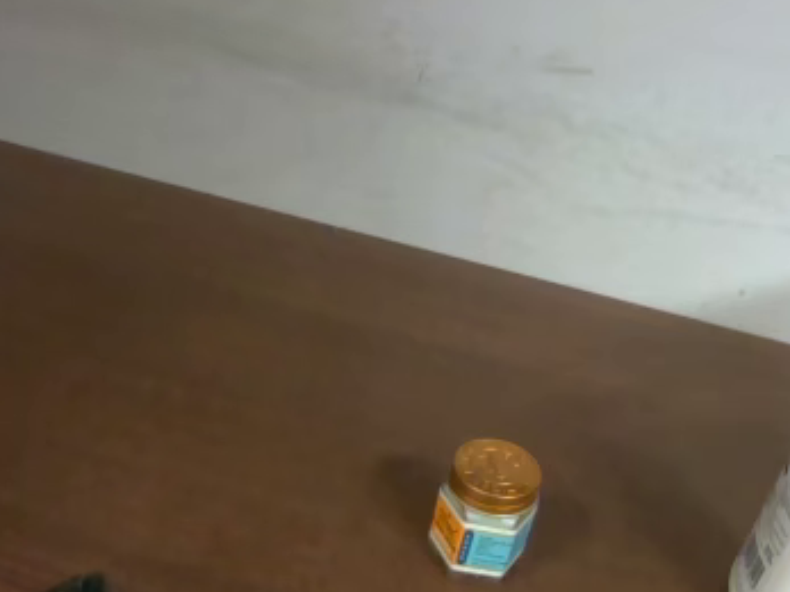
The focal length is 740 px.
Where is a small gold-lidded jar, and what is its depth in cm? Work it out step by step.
Location: (486, 508)
Endpoints: (470, 572), (502, 442)
Span in the image = sqrt((502 - 470)**2 + (572 - 442)**2) = 134 px
Actual span ~ 5.9 cm
Depth = focal length * actual span / span in the image = 740 * 5.9 / 134 = 32.6 cm
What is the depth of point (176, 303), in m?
0.482
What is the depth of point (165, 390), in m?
0.402
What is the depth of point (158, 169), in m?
0.651
